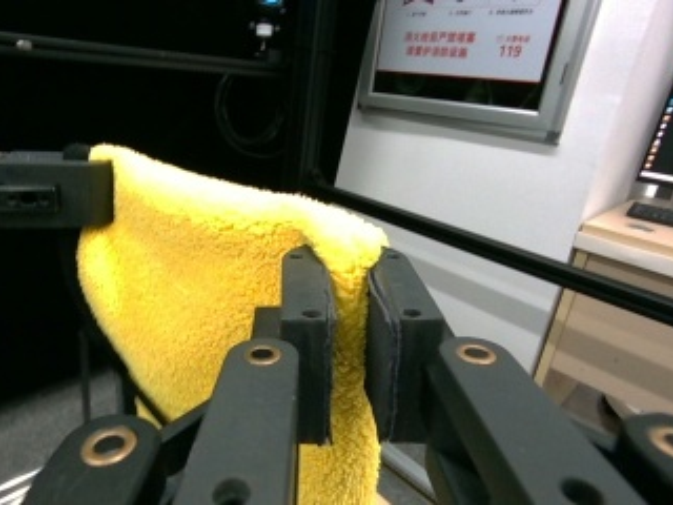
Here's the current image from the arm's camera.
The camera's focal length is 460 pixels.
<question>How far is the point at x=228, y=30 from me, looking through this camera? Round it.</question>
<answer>It's about 118cm away.</answer>
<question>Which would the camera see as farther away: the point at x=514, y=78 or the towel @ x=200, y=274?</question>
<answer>The point at x=514, y=78, it's more distant.</answer>
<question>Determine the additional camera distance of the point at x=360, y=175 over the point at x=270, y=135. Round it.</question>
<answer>25cm more distance.</answer>
